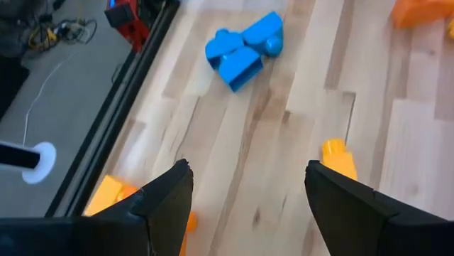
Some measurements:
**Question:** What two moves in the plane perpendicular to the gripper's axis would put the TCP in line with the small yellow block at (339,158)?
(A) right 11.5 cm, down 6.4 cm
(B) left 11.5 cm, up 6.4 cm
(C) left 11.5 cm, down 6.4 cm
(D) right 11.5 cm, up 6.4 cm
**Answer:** A

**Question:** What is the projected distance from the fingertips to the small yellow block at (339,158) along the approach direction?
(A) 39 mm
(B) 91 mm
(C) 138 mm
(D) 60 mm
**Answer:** C

